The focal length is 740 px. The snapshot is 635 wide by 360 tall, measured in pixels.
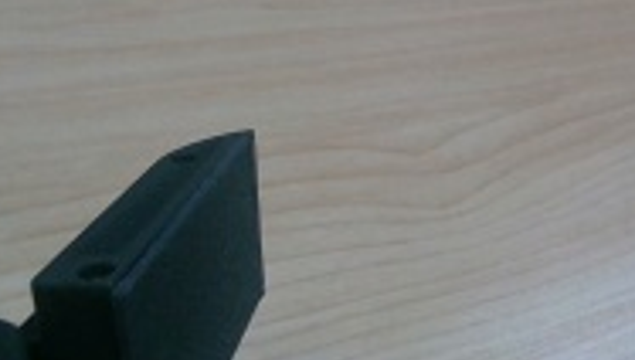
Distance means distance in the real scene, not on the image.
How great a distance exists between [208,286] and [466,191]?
0.134 metres

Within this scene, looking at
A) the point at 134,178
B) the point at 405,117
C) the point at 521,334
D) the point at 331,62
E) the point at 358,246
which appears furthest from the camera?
the point at 331,62

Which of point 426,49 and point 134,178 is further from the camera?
point 426,49

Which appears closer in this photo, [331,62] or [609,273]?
[609,273]

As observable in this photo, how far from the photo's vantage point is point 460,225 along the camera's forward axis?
0.198m

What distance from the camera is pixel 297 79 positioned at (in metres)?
0.257

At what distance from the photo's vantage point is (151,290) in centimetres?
7.3

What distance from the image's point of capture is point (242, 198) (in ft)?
0.319

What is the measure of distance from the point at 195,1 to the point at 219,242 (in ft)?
0.752

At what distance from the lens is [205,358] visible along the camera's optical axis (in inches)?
3.42

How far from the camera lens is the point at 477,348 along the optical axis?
16.6 cm

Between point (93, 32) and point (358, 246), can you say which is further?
point (93, 32)

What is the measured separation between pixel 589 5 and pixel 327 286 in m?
0.201

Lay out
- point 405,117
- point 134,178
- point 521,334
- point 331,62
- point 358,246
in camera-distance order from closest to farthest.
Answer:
point 521,334 → point 358,246 → point 134,178 → point 405,117 → point 331,62

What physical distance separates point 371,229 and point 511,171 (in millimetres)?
50

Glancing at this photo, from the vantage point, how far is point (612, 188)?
209mm

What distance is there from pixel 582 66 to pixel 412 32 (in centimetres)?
6.7

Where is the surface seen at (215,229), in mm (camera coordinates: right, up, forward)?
(-11, -5, 88)

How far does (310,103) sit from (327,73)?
2.1cm

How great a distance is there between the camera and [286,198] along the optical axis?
20.8 cm

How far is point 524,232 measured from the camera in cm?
19.5

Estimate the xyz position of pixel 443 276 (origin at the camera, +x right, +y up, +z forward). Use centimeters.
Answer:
(3.2, -2.4, 18.4)

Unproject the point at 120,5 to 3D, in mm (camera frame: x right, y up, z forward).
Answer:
(-75, 68, 299)
